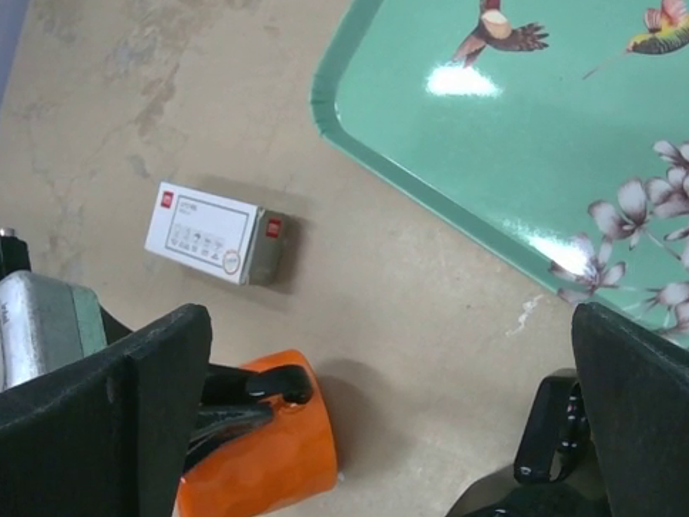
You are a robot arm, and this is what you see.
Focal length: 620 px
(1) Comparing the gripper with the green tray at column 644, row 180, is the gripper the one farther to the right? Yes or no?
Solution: no
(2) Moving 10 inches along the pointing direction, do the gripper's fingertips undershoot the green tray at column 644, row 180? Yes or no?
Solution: no
